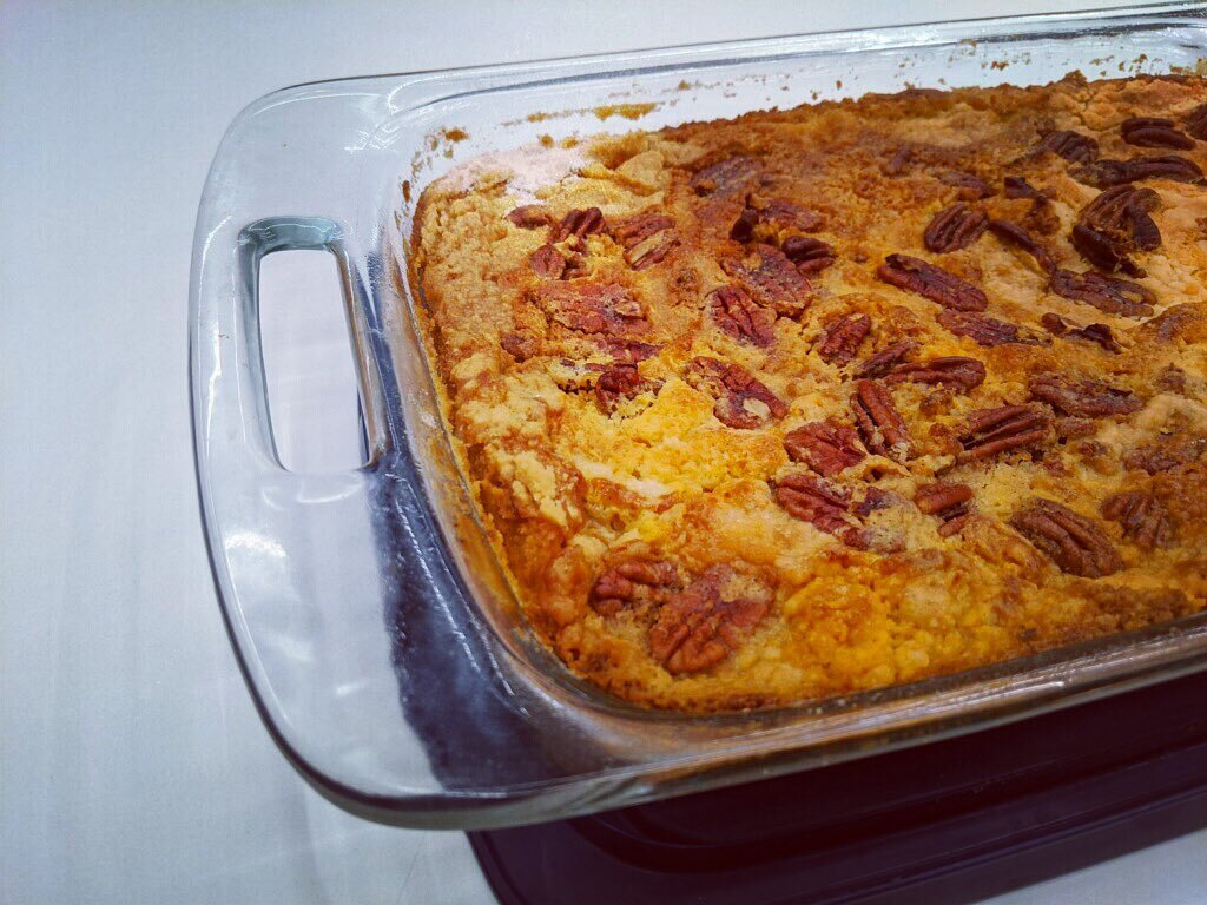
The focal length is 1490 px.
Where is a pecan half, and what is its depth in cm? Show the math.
Position in the image: (988, 330)
Opposite edges: (938, 318), (1046, 343)
Apparent span = sqrt((1046 - 938)^2 + (343 - 318)^2) = 111 px
Actual span: about 3.2 cm
Distance = focal length * actual span / apparent span = 1490 * 3.2 / 111 = 43.0 cm
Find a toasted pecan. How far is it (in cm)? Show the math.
Position in the image: (1067, 539)
Opposite edges: (1020, 509), (1118, 569)
Apparent span = sqrt((1118 - 1020)^2 + (569 - 509)^2) = 115 px
Actual span: about 2.9 cm
Distance = focal length * actual span / apparent span = 1490 * 2.9 / 115 = 37.6 cm
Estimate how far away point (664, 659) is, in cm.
34.7
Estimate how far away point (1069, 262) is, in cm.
45.6
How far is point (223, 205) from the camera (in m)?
0.425
